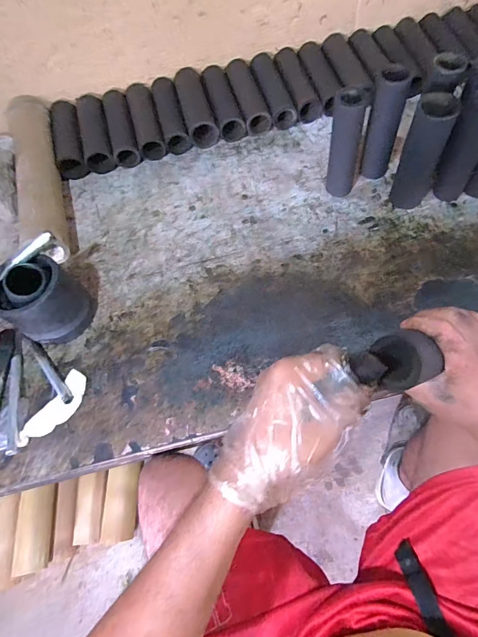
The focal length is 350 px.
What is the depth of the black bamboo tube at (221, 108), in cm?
74.5
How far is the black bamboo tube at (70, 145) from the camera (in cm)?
73.6
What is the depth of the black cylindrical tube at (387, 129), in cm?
58.7
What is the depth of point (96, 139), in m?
0.708
